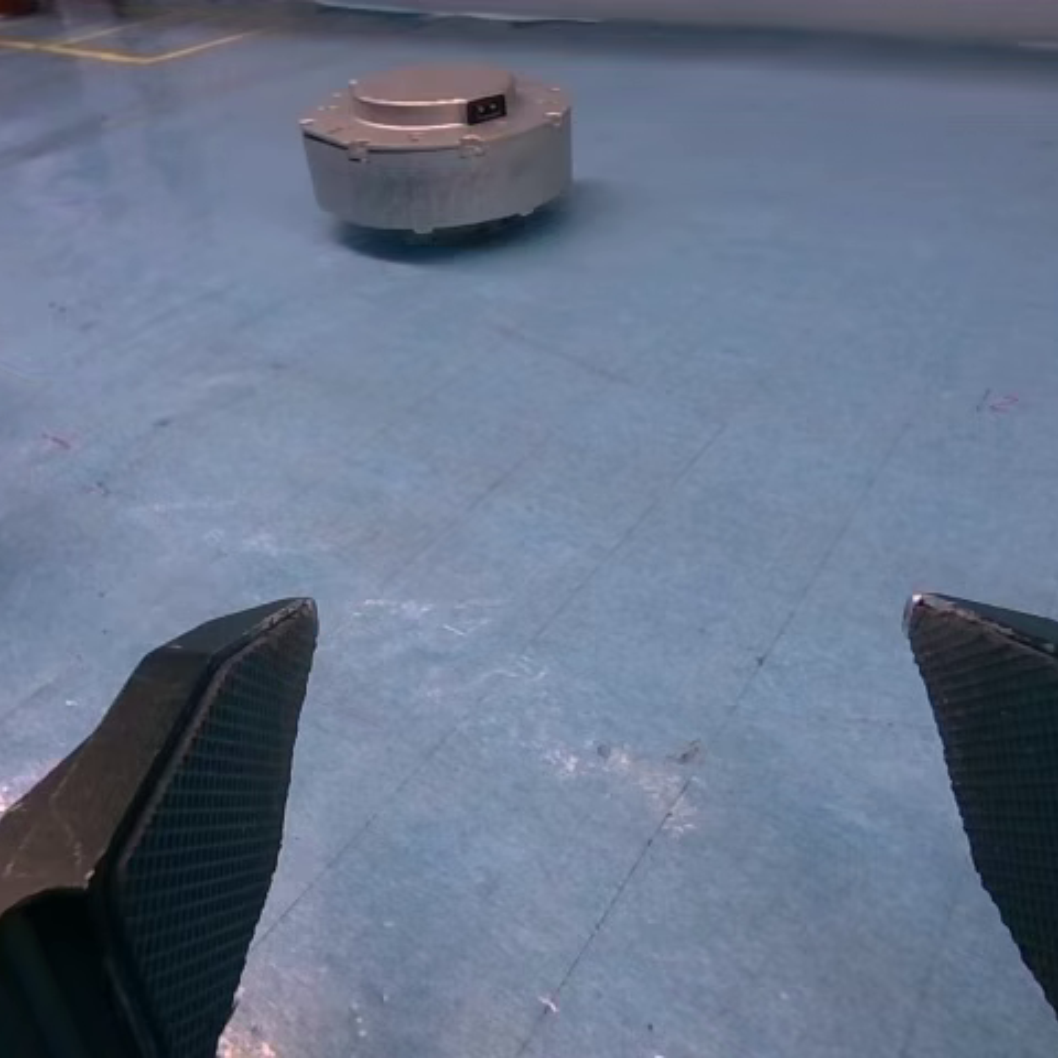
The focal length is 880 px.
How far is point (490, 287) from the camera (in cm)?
28.8
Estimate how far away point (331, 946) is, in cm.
12.2
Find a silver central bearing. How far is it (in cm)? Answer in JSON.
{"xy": [428, 148], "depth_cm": 28.1}
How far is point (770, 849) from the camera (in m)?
0.130
